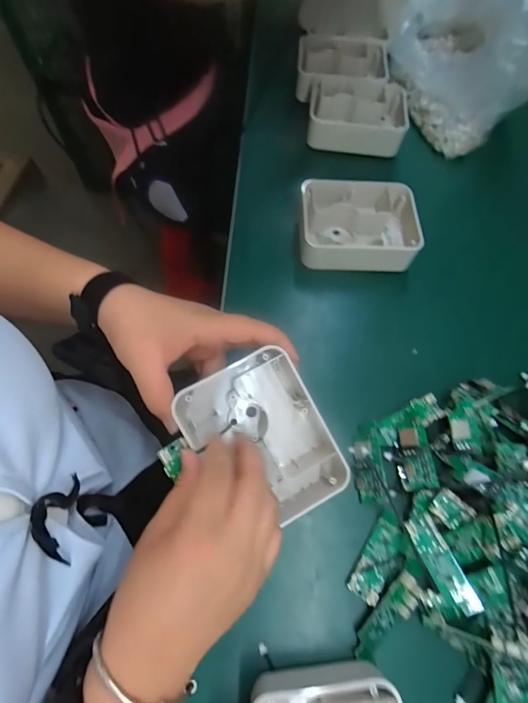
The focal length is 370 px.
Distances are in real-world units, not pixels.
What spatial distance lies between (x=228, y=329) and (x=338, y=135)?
34.5 centimetres

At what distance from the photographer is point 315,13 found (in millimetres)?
401

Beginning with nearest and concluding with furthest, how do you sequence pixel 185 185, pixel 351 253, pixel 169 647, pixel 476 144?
1. pixel 169 647
2. pixel 351 253
3. pixel 476 144
4. pixel 185 185

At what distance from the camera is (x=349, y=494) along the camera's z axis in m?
0.33

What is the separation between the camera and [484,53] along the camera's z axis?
433 mm

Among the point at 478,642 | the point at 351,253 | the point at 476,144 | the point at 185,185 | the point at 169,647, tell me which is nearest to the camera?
the point at 169,647

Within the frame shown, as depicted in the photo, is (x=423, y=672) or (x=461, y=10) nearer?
(x=423, y=672)

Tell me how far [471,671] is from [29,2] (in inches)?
55.48

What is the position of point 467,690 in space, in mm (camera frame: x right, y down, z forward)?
(148, 246, 269)

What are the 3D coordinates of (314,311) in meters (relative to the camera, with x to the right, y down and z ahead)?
(0.056, -0.044, 0.413)

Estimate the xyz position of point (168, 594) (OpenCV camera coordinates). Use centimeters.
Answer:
(-5.3, 13.5, 20.6)

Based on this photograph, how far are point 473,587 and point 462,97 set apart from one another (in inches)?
21.84

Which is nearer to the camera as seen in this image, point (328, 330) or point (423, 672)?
point (423, 672)

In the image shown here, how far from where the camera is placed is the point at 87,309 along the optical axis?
296 millimetres

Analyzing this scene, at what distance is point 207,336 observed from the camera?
29.0 centimetres

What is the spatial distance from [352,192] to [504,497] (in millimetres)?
339

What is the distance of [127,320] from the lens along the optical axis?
0.29 metres

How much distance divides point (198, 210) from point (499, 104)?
1.691ft

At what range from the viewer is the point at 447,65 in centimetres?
47.8

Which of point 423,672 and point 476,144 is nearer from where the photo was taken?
point 423,672

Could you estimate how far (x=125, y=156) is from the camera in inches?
25.85

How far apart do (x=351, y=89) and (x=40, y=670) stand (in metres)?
0.65

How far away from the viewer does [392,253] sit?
39.2 centimetres
